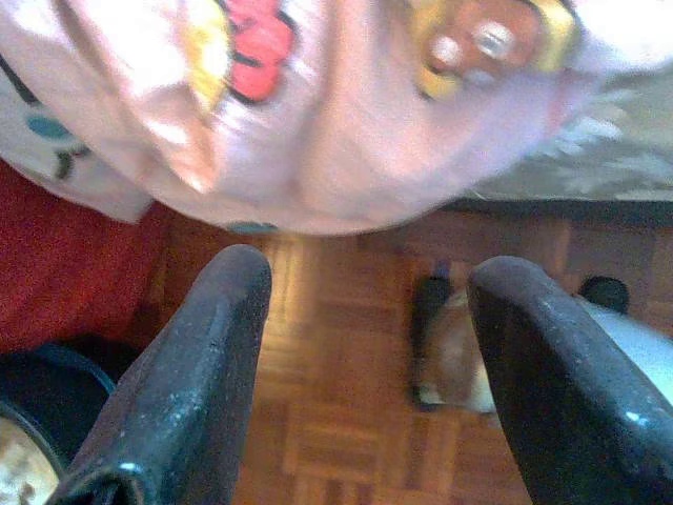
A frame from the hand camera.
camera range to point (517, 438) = 78 millimeters
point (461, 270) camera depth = 660 millimeters
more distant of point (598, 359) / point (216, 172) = point (216, 172)
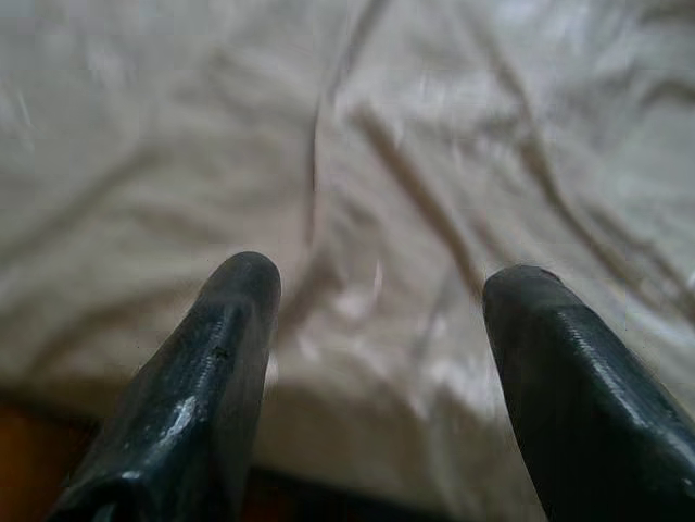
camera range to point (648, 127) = 437 millimeters
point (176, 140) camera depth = 326 millimeters
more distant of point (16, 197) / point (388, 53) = point (388, 53)
